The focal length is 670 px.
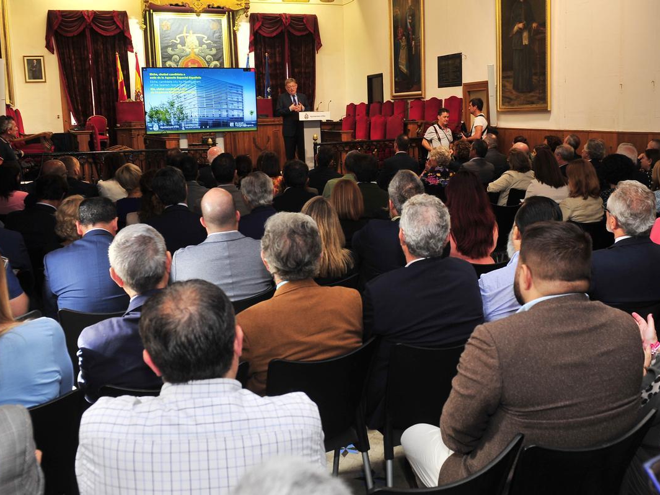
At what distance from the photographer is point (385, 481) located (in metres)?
2.78

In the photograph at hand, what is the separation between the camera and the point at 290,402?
157cm

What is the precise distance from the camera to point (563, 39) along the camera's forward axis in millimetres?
10084

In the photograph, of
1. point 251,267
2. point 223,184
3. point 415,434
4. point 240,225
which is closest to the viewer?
point 415,434

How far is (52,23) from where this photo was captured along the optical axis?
1441 cm

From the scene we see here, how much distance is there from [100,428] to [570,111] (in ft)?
32.4

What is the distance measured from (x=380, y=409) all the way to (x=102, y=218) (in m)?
1.89

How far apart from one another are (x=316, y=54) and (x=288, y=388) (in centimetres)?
1604

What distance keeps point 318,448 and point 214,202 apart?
2136mm

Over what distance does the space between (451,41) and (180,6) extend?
628 centimetres

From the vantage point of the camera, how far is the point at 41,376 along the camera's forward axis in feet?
7.09

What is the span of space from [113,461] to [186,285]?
463mm

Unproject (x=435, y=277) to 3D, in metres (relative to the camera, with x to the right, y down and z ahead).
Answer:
(0.43, 0.12, 2.72)

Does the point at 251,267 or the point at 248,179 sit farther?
the point at 248,179

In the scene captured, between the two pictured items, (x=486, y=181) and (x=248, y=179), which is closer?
(x=248, y=179)

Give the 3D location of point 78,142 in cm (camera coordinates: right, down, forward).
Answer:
(-457, -190, 1234)

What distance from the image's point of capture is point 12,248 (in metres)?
4.11

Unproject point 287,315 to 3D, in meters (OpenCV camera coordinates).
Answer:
(-0.15, 0.25, 2.48)

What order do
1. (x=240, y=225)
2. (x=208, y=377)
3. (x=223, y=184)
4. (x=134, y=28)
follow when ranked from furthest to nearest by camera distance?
(x=134, y=28) → (x=223, y=184) → (x=240, y=225) → (x=208, y=377)

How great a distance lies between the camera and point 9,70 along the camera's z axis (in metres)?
13.8

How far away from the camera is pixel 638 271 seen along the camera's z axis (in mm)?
3245

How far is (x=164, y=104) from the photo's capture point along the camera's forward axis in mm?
11310

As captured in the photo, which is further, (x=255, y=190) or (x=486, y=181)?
(x=486, y=181)
